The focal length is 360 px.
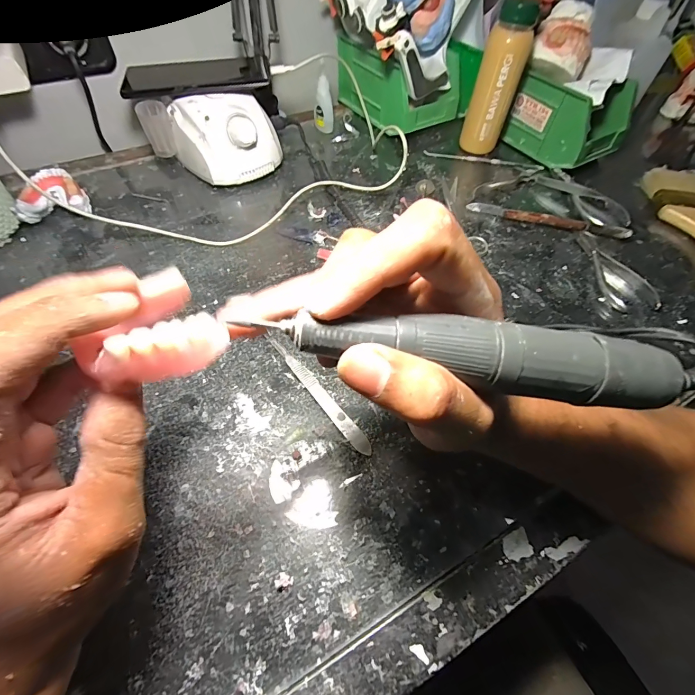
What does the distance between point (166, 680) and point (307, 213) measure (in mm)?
397

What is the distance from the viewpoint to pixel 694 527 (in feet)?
0.638

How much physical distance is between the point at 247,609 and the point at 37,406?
6.12 inches

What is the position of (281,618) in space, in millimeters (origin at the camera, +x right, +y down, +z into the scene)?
(-37, 153, 202)

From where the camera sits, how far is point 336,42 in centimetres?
52.1

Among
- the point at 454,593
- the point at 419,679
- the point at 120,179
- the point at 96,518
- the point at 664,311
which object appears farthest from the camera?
the point at 120,179

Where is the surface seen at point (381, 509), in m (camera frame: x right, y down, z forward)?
(0.022, 0.108, 0.238)

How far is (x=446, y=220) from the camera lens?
4.45 inches

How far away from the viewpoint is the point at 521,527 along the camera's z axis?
0.235m

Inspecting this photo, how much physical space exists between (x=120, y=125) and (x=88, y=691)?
57.2cm

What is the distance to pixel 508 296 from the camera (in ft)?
1.147

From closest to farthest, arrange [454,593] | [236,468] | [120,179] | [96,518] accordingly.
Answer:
[96,518]
[454,593]
[236,468]
[120,179]

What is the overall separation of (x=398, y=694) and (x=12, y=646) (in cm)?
17.6

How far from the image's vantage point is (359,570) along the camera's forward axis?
217 millimetres

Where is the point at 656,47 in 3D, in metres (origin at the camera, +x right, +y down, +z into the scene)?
(0.441, -0.429, 0.509)

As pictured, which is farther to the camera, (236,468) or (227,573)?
(236,468)

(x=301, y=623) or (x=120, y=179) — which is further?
(x=120, y=179)

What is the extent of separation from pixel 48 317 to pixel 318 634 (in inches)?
8.19

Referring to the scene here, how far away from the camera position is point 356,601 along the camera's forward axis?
209 mm

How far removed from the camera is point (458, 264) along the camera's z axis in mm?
121

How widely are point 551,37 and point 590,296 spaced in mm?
332

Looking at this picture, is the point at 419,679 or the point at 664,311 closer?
the point at 419,679

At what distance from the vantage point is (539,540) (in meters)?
0.231
